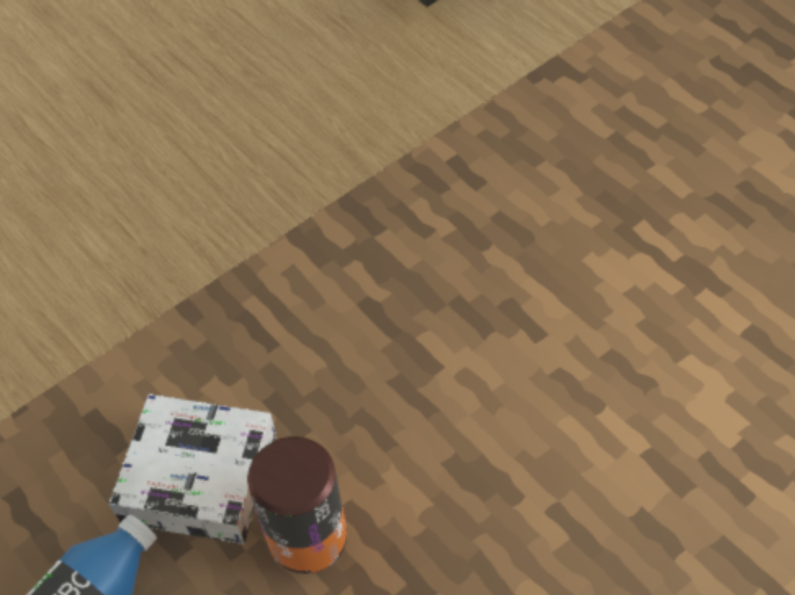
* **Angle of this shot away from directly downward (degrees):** 36 degrees
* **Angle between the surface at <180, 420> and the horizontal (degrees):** 0 degrees
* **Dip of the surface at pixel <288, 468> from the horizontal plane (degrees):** 0 degrees
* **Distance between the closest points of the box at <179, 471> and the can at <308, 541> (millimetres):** 18 mm
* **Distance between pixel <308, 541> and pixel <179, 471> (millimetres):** 139 mm
